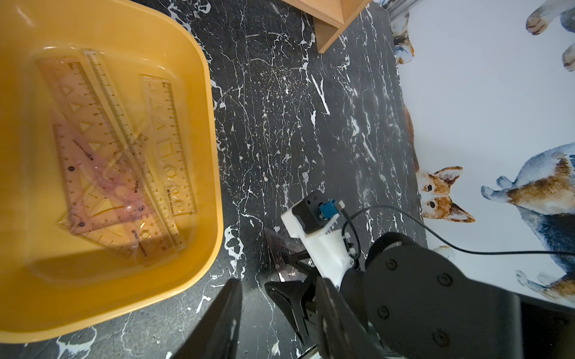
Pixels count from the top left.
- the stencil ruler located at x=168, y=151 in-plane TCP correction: left: 13.1 cm, up: 0.6 cm
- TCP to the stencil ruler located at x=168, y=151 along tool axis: 16.0 cm
